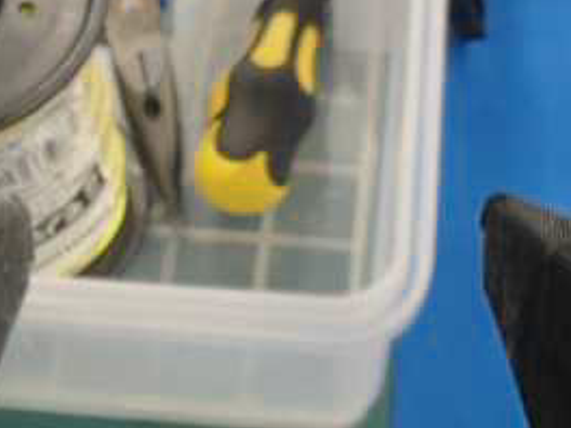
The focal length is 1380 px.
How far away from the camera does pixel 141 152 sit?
0.379m

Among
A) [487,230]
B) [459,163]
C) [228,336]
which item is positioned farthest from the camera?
[459,163]

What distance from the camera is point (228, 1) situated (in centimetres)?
41.9

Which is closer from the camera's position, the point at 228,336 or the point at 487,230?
the point at 487,230

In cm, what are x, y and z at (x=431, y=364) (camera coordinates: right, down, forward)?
(3.8, 3.9, 35.7)

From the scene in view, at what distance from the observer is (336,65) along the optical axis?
1.329 feet

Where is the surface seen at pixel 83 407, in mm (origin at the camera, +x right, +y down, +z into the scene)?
(-50, 48, 340)

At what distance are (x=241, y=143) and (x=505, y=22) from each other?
0.351 feet

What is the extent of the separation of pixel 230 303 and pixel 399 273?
35mm

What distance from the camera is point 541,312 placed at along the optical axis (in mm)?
143

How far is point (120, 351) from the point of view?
297 mm

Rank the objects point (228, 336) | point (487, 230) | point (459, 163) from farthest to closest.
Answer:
point (459, 163) > point (228, 336) > point (487, 230)

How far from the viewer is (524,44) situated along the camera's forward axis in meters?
0.413

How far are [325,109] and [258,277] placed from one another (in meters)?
0.059

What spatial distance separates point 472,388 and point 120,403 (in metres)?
0.090

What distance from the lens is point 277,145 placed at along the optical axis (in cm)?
36.0

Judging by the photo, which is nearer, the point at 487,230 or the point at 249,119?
the point at 487,230

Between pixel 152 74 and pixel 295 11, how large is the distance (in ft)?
0.145

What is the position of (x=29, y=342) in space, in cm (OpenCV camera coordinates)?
(-5.6, 2.8, 29.8)

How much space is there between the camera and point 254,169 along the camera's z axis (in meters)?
0.355

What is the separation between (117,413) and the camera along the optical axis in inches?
13.53
